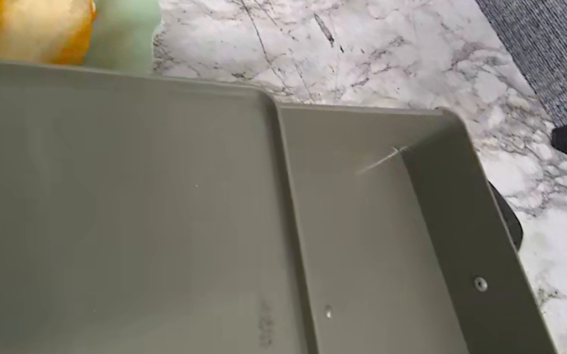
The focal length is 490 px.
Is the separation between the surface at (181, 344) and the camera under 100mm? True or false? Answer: False
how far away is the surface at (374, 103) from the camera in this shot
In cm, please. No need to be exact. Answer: 59cm
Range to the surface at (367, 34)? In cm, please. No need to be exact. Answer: 63cm
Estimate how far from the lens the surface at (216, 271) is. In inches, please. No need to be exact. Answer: 8in
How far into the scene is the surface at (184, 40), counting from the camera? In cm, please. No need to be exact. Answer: 49cm
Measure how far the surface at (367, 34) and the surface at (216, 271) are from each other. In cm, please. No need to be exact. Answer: 48cm
